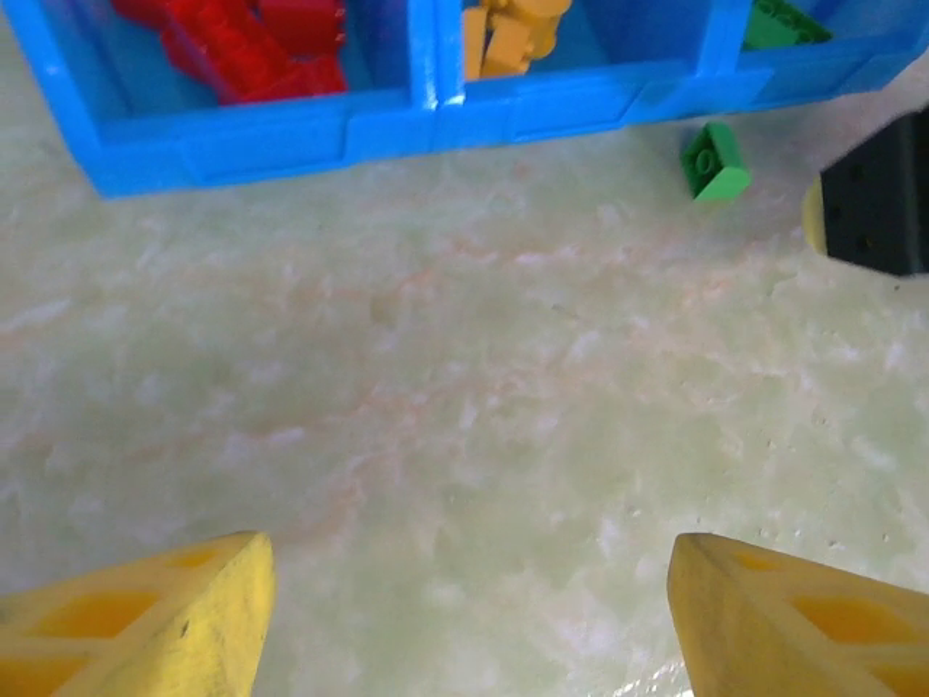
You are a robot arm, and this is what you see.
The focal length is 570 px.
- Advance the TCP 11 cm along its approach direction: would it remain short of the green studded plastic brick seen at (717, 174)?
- Yes
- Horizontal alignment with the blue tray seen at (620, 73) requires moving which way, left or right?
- Right, I think.
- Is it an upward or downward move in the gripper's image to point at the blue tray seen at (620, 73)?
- Up, in the camera frame.
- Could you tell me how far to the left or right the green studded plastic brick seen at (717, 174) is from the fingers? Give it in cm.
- Something like 13.6 cm to the right.
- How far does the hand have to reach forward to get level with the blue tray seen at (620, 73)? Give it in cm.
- 24.2 cm ahead.
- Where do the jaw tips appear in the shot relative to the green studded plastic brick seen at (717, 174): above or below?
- In the shot, the jaw tips are below the green studded plastic brick seen at (717, 174).
